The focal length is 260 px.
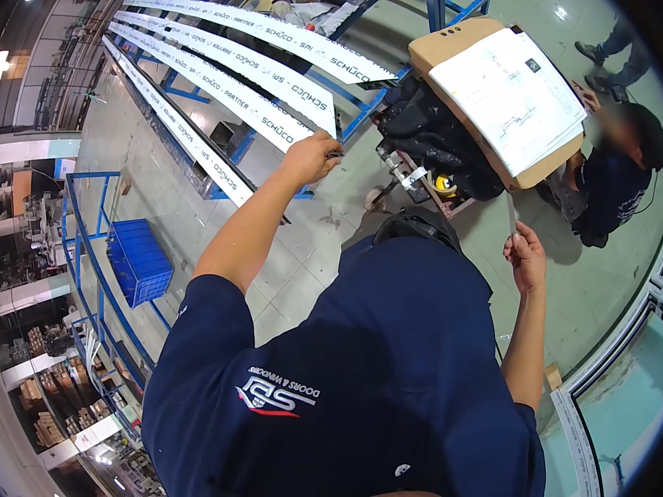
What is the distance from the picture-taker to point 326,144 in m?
0.471

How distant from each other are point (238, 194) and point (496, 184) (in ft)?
2.237

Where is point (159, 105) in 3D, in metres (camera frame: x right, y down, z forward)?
(-0.660, -0.575, 0.715)

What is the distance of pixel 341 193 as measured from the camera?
4.731 ft

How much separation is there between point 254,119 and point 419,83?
1.504 ft

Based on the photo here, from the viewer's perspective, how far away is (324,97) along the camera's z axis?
0.518 m

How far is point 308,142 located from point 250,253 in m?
0.248

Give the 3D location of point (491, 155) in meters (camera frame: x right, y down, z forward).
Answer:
(0.385, -0.220, 0.491)

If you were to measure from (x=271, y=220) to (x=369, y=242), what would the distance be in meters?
0.255

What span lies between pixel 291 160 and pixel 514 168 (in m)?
0.477

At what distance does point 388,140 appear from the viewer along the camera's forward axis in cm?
62.6

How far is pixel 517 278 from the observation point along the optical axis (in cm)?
43.3

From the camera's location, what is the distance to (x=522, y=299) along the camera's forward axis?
16.09 inches

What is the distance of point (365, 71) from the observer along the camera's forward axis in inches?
18.56

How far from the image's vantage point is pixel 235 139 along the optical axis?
67.0cm

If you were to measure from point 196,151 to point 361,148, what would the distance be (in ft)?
3.007

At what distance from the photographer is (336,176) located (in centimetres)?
142.2

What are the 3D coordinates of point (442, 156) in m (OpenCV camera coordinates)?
(0.287, -0.234, 0.577)
